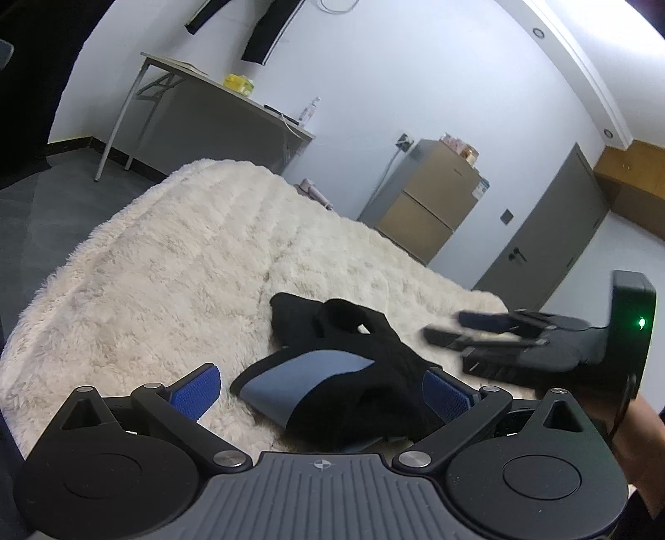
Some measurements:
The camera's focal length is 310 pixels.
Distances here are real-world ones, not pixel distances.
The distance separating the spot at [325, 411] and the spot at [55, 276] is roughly 0.32 meters.
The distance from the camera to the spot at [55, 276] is 0.25 meters.
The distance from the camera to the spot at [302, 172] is 1.74 meters.
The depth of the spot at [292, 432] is 0.27 meters.
